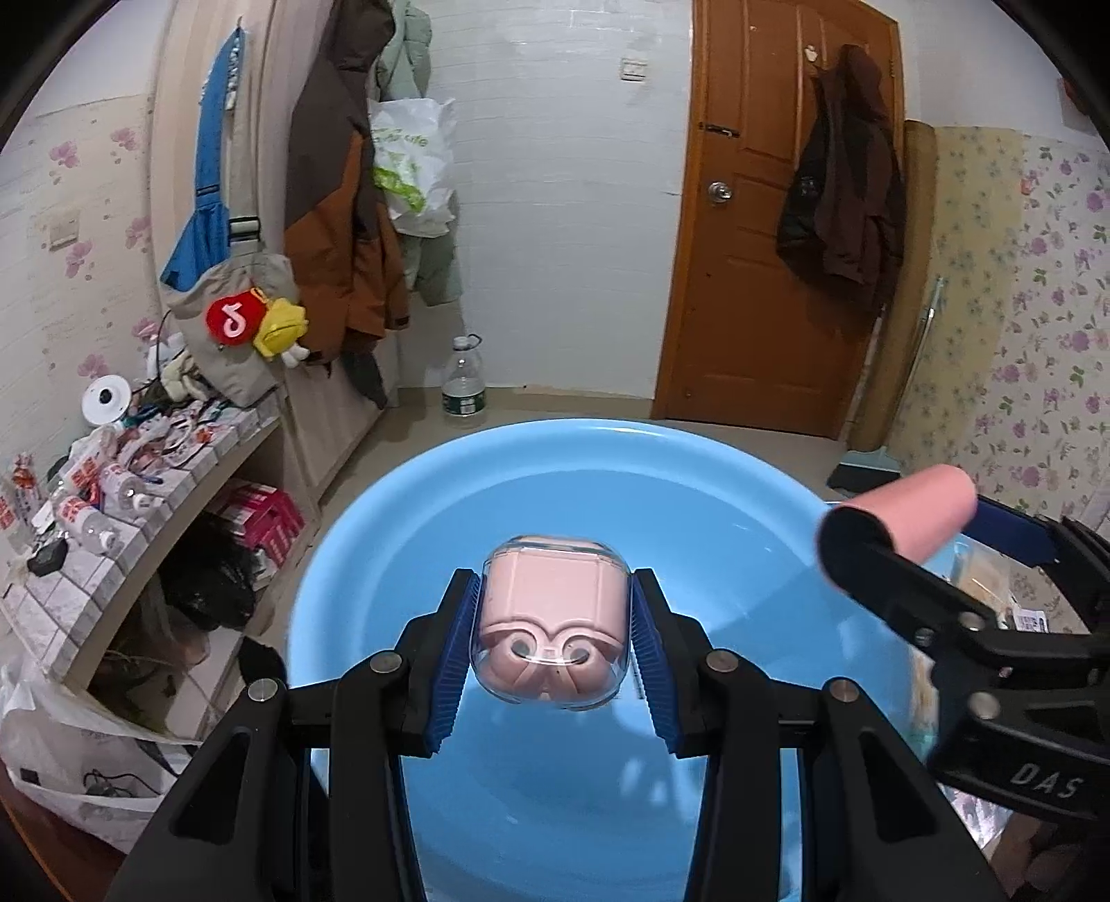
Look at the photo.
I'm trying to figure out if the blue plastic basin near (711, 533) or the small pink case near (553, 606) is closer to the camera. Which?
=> small pink case
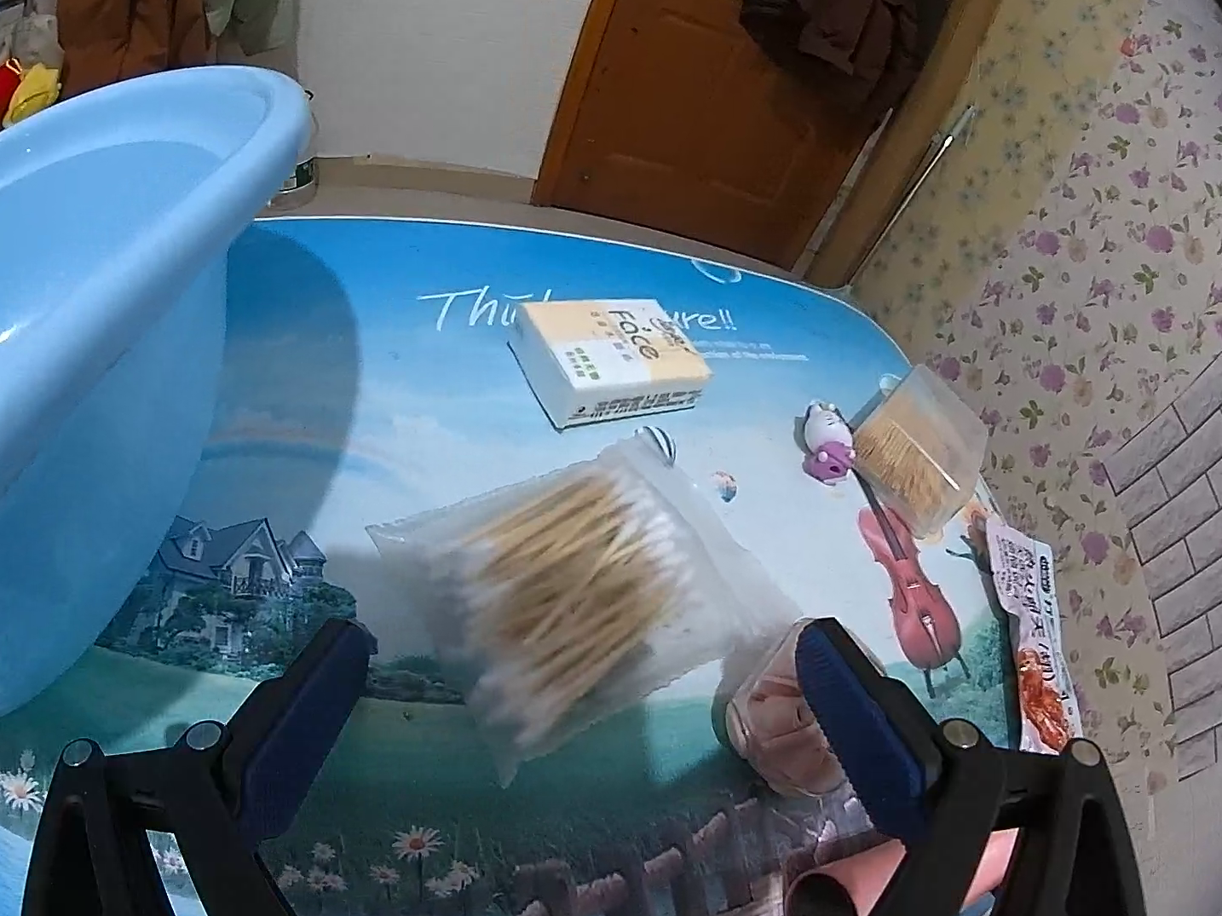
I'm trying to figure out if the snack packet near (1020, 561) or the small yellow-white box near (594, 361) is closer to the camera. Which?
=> small yellow-white box
